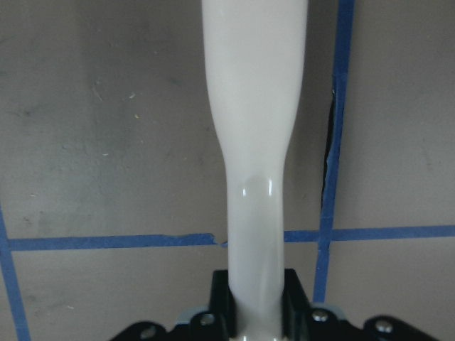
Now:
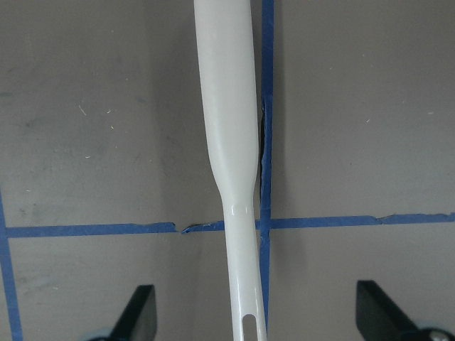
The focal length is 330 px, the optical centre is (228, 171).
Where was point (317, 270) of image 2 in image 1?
[383, 288]
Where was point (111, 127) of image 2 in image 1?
[136, 116]
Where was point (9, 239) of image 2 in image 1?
[13, 253]
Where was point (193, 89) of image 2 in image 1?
hidden
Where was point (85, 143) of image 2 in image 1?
[102, 136]
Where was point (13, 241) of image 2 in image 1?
[17, 255]
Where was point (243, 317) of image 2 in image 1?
out of view
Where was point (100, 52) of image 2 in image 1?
[119, 15]
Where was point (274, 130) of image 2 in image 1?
[346, 120]
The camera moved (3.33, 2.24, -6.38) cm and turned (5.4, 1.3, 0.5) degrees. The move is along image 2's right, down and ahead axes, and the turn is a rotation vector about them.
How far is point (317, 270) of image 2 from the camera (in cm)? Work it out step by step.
Match in image 1: (383, 288)
Lens distortion: small
Without the rotation = (383, 288) rotated by (-5.4, -1.3, -0.5) degrees = (381, 321)
Disparity in x = 381 - 317 = 64 px
Pixels from centre = 381 - 228 = 153 px
Depth = (focal length * move right - pixels from centre * move ahead) / disparity = (330 * 3.33 - 153 * (-6.38)) / 64 = (1098.9 - (-976.14)) / 64 = 2075.04 / 64 = 32.4 cm
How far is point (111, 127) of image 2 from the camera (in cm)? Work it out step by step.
Match in image 1: (136, 116)
Lens distortion: small
Without the rotation = (136, 116) rotated by (-5.4, -1.3, -0.5) degrees = (129, 148)
Disparity in y = 148 - 127 = 21 px
Pixels from centre = 148 - 171 = -23 px
Depth = (focal length * move down - pixels from centre * move ahead) / disparity = (330 * 2.24 - (-23) * (-6.38)) / 21 = (739.2 - 146.74) / 21 = 592.46 / 21 = 28.2 cm
